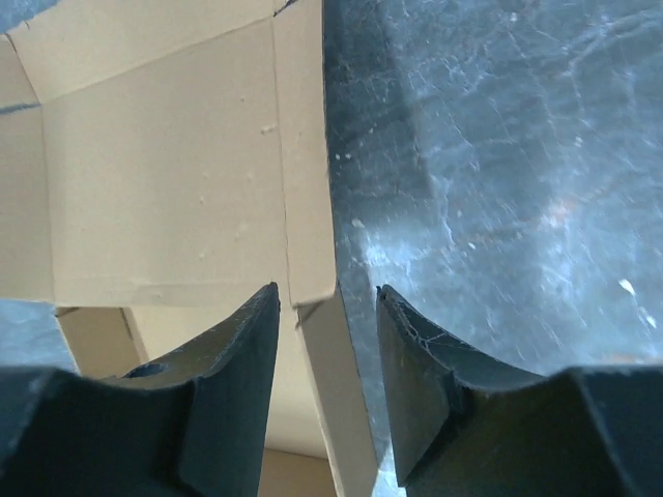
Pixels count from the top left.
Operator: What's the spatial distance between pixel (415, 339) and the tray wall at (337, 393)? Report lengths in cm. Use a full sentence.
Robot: Measured point to point, pixel (415, 339) and the tray wall at (337, 393) are 20.9 centimeters apart.
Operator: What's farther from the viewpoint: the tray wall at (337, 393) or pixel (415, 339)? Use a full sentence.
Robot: Between the tray wall at (337, 393) and pixel (415, 339), the one lying at greater depth is the tray wall at (337, 393).
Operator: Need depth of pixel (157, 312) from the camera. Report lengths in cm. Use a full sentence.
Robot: The estimated depth of pixel (157, 312) from the camera is 39.4 centimeters.
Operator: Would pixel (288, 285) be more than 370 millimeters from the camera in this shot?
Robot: No
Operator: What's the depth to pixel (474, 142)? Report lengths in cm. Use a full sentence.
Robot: Pixel (474, 142) has a depth from the camera of 22.9 centimeters.
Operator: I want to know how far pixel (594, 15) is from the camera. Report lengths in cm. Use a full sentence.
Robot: Pixel (594, 15) appears at a camera distance of 18.9 centimeters.
